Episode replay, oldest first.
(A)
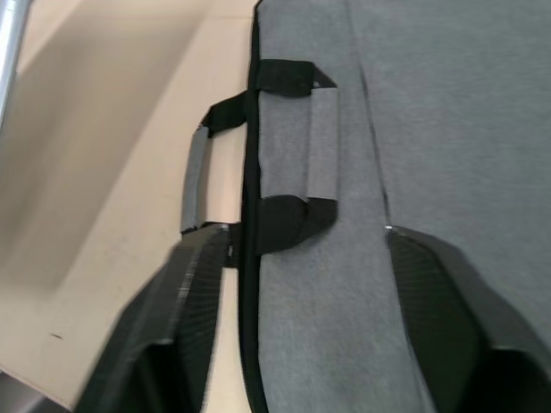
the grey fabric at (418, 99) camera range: 23.9cm
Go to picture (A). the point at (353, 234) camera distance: 20.7cm
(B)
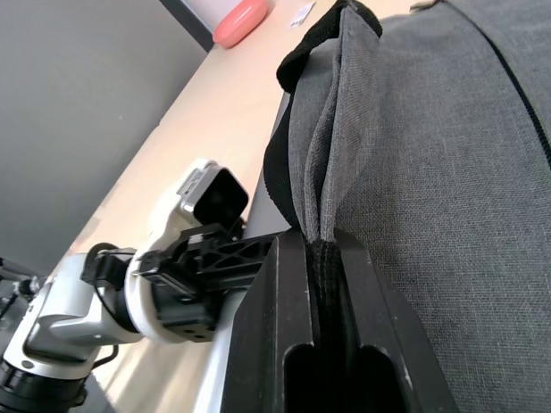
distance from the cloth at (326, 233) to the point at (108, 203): 67.5cm
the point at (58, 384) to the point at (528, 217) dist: 29.2cm
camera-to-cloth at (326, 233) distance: 8.1cm
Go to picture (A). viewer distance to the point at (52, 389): 21.7cm
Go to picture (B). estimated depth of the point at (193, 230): 20.6cm
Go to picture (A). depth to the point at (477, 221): 19.1cm
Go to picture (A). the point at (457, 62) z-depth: 24.7cm
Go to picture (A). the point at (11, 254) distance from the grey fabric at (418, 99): 33.8cm
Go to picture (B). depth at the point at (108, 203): 66.9cm
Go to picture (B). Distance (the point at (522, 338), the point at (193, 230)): 16.3cm
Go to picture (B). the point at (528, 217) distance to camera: 10.4cm
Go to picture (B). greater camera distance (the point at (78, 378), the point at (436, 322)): The point at (78, 378)
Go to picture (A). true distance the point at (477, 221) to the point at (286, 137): 13.3cm
